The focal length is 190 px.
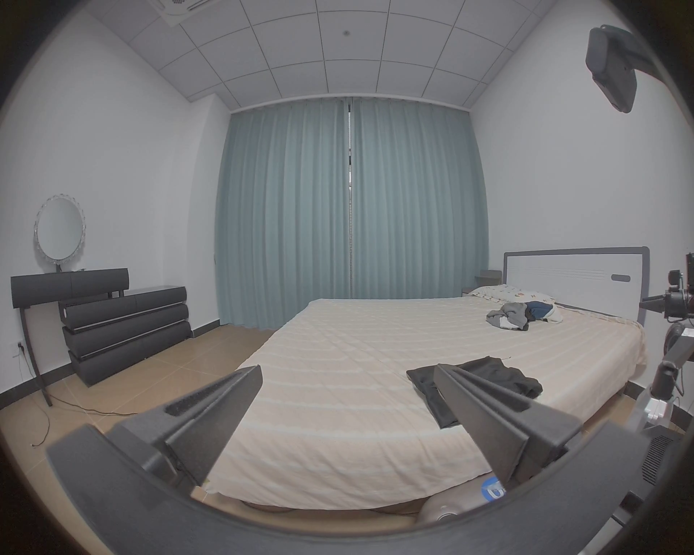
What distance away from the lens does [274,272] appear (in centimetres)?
200.1

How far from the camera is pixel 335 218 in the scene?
194.1 centimetres

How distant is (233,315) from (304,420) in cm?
214.7

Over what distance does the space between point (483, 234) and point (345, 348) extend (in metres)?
2.223

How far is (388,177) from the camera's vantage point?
1.897 m

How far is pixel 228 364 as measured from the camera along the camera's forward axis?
1.195 metres

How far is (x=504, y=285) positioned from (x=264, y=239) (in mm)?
2603

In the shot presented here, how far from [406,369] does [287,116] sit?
2825mm

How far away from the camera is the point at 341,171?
1896 mm

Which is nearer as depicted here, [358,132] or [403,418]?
[403,418]

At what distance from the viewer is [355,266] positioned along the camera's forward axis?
197.9 centimetres

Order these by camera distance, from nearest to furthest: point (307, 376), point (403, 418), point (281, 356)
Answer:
point (403, 418), point (307, 376), point (281, 356)

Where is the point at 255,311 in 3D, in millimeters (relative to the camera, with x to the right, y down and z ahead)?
(-1046, 394, 2048)

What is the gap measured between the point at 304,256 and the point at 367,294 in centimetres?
78.5

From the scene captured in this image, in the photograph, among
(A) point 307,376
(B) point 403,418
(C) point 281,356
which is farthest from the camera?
(C) point 281,356

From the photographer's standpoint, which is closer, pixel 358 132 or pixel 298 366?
pixel 298 366

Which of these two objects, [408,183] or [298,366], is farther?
[408,183]

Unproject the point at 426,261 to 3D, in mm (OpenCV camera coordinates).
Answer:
(894, -184, 1963)

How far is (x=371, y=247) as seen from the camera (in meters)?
1.960

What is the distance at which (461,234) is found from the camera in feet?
6.330

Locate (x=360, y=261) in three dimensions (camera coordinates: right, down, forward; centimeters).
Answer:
(16.1, -17.3, 197.3)

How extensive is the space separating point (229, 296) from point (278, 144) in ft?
6.280

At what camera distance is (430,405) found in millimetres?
339
